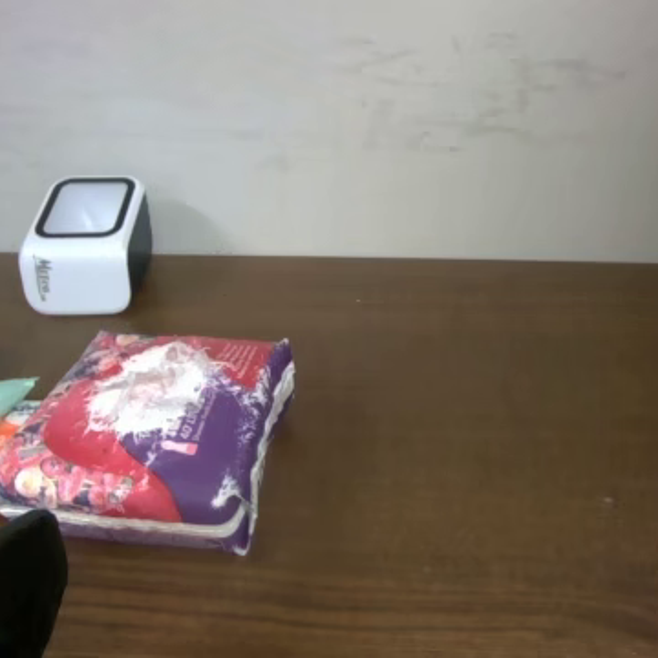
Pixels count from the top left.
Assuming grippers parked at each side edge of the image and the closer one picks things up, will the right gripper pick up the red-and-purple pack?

no

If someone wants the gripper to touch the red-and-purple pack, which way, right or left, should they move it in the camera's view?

left

